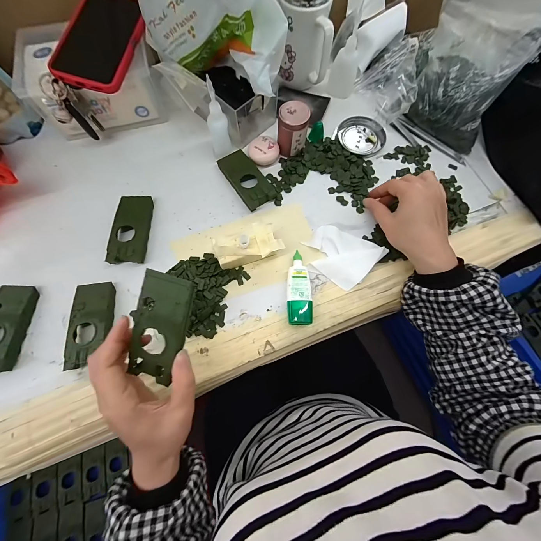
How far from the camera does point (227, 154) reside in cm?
38.9

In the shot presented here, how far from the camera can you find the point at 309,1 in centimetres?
33.8

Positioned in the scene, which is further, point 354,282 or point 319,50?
point 319,50

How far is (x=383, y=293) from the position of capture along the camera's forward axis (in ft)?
1.082

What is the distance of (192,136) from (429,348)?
0.489 metres

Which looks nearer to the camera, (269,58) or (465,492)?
(465,492)

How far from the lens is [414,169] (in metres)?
0.394

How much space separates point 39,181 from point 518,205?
0.749 meters

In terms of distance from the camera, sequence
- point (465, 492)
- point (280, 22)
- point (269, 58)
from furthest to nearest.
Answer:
point (269, 58), point (280, 22), point (465, 492)

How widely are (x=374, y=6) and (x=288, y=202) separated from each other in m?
0.382

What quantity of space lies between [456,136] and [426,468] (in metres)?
0.454

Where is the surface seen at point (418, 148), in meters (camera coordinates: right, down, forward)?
(0.246, -0.203, 0.404)

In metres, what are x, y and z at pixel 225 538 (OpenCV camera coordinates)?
(-0.036, 0.213, 0.193)

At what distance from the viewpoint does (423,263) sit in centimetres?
29.2

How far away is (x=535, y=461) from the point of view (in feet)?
0.645

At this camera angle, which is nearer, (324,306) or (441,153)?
(324,306)

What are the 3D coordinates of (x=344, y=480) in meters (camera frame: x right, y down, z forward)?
(0.061, 0.172, 0.200)

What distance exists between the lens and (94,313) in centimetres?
30.3

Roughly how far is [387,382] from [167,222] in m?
0.799

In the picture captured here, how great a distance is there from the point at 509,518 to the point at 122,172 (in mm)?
560

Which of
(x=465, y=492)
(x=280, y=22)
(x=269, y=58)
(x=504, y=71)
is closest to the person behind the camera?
(x=465, y=492)

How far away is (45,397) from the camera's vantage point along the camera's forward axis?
0.291 m

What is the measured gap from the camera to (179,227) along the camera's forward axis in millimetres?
360
